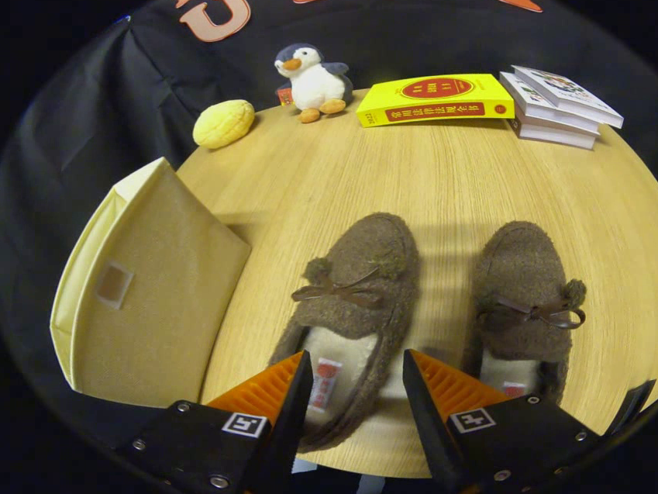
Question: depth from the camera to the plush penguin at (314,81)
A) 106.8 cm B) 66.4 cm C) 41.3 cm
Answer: C

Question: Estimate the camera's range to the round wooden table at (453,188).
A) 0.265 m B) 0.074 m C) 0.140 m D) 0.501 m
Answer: A

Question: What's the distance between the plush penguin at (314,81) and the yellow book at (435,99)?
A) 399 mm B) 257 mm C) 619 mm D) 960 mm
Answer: B

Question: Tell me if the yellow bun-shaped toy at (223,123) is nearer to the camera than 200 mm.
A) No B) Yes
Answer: A

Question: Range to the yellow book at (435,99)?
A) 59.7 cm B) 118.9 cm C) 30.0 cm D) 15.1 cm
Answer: C

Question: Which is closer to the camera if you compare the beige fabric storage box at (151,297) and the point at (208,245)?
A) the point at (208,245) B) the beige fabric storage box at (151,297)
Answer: B

